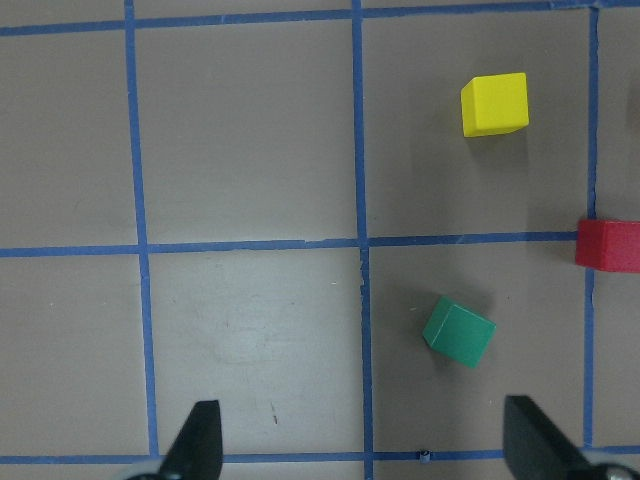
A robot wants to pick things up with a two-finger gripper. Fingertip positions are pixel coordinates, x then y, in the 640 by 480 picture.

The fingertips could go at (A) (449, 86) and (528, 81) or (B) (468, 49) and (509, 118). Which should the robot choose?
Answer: A

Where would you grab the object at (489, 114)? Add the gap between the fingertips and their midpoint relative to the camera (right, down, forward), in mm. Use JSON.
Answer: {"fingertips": [[481, 153], [499, 63]], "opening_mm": 90, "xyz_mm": [168, -134, 466]}

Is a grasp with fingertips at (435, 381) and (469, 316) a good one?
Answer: No

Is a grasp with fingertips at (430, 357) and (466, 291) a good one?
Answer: Yes

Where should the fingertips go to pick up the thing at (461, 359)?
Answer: [[434, 358], [465, 291]]

